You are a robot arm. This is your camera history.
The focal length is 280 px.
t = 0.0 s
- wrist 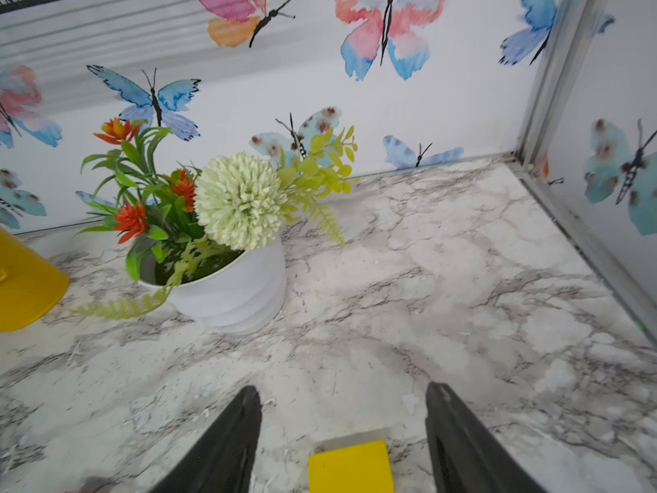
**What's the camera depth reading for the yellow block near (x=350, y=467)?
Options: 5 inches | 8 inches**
8 inches

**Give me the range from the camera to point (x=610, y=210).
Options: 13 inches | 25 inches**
13 inches

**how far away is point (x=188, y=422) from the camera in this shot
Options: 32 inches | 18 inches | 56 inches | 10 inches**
10 inches

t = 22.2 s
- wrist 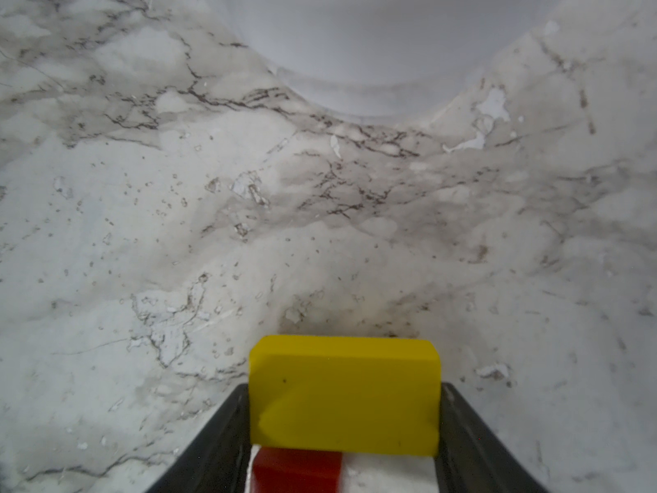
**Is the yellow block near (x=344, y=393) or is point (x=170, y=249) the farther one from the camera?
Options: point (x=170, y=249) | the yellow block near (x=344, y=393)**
point (x=170, y=249)

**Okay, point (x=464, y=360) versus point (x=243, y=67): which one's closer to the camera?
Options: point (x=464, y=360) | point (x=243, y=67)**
point (x=464, y=360)

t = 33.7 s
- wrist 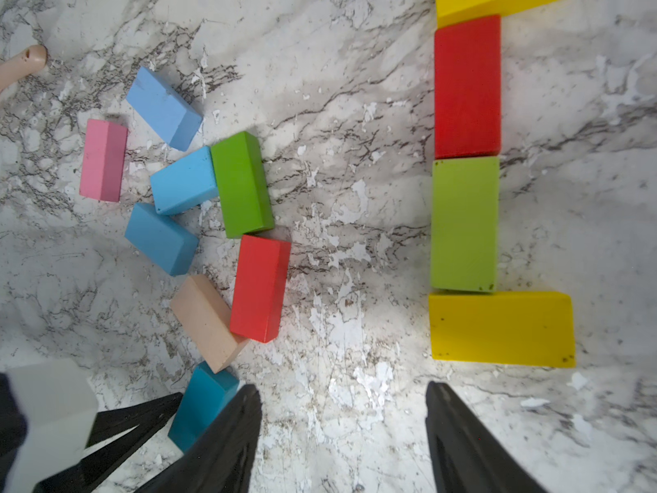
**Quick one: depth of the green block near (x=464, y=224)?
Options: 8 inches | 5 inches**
5 inches

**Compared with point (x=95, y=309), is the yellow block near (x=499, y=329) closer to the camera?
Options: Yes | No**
Yes

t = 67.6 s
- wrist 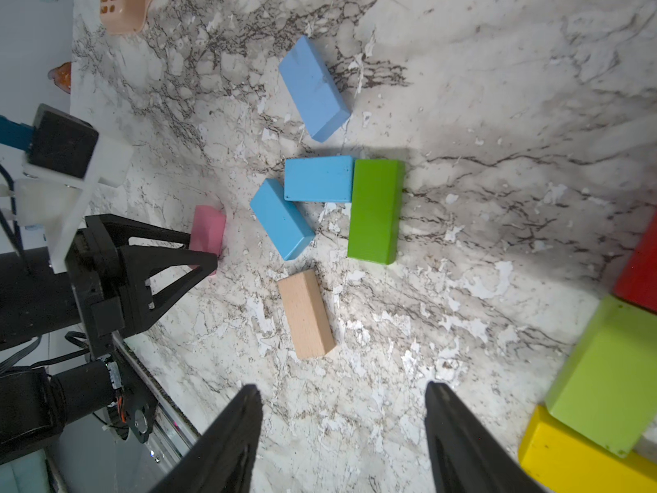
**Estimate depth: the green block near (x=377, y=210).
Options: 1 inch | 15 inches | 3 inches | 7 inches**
7 inches

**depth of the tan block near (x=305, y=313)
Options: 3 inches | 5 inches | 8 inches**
8 inches

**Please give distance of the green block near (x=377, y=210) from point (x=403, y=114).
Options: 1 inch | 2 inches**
2 inches

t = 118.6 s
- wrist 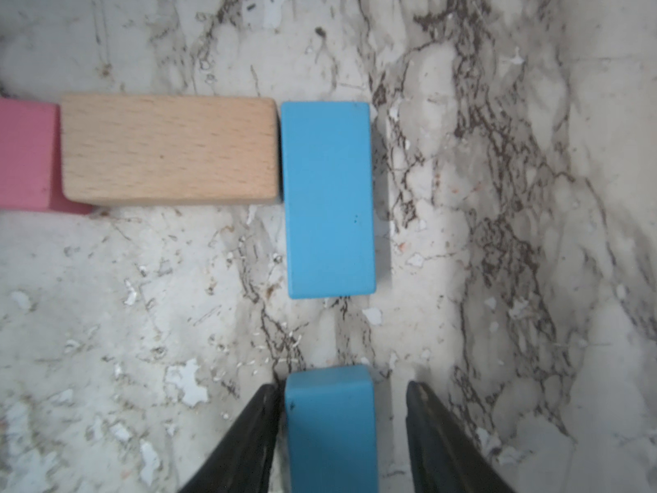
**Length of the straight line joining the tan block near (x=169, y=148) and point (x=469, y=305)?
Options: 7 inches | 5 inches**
5 inches

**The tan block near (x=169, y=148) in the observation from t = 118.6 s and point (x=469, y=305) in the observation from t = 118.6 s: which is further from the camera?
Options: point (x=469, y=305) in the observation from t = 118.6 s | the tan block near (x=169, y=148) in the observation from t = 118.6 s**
point (x=469, y=305) in the observation from t = 118.6 s

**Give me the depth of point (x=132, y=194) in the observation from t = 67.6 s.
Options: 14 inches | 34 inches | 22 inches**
14 inches

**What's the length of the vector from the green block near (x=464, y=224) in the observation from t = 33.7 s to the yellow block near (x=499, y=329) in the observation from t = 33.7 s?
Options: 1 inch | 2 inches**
2 inches

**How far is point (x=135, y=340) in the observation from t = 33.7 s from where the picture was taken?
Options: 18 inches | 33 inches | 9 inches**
9 inches

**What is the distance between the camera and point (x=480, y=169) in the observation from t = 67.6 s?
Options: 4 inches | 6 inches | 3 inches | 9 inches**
6 inches

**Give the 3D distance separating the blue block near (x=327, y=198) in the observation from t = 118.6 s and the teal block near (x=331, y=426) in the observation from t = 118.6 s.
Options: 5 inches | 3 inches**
3 inches

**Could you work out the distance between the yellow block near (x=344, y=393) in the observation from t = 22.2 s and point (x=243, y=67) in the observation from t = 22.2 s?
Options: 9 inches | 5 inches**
5 inches

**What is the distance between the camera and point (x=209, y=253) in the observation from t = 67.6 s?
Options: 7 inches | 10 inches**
10 inches

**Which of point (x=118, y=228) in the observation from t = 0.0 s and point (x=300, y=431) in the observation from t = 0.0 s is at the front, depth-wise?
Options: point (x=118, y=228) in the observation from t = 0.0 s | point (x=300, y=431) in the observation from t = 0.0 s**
point (x=118, y=228) in the observation from t = 0.0 s

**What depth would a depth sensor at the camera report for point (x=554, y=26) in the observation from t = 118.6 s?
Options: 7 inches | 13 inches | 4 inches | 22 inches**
4 inches

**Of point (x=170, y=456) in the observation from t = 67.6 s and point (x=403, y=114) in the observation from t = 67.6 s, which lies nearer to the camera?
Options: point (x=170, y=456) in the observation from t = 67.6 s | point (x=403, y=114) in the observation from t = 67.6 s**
point (x=403, y=114) in the observation from t = 67.6 s

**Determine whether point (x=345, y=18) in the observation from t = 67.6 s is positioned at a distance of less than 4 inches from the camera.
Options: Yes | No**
No

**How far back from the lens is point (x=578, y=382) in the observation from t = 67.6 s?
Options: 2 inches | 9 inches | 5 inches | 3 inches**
5 inches

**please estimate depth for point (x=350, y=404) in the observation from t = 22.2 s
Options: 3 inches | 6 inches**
3 inches

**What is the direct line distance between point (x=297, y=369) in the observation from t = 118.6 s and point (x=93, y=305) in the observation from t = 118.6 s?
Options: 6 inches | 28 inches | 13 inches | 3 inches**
3 inches

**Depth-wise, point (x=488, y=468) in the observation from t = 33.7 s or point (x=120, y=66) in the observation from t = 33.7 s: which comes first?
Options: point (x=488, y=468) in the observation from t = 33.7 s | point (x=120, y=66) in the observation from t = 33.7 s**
point (x=488, y=468) in the observation from t = 33.7 s

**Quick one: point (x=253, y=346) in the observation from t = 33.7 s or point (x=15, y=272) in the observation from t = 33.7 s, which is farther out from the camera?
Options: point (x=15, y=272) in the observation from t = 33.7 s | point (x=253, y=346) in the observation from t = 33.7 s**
point (x=15, y=272) in the observation from t = 33.7 s

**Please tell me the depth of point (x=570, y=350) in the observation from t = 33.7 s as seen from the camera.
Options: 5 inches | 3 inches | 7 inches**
5 inches

